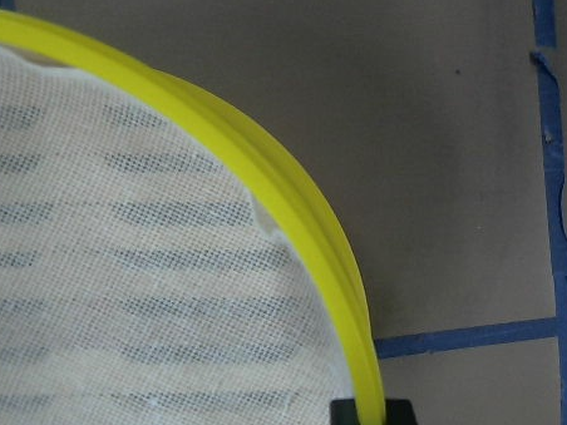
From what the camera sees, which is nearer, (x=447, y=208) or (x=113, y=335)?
(x=113, y=335)

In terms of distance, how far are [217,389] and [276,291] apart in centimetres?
3.5

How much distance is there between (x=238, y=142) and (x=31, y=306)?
0.087 meters

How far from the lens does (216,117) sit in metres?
0.140

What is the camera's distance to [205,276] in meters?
0.172

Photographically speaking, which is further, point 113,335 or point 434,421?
point 434,421

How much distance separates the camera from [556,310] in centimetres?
27.4

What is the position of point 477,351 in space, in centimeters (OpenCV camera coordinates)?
(9.4, 6.7, 27.5)

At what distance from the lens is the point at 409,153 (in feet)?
0.877

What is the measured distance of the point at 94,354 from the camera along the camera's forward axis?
17.8cm

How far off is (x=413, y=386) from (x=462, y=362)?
2.6 centimetres

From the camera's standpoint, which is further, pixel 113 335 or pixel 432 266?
pixel 432 266

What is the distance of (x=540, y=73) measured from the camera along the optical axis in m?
0.266

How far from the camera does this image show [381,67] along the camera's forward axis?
0.264 m

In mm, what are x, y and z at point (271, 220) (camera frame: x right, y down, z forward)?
(-3, 2, 164)

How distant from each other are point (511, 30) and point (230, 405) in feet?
0.677

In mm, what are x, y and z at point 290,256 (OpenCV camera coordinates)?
(2, 13, 167)

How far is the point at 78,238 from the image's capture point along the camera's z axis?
0.173 meters

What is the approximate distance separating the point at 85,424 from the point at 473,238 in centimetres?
18.3

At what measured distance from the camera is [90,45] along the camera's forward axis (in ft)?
0.463

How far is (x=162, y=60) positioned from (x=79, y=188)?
0.109m
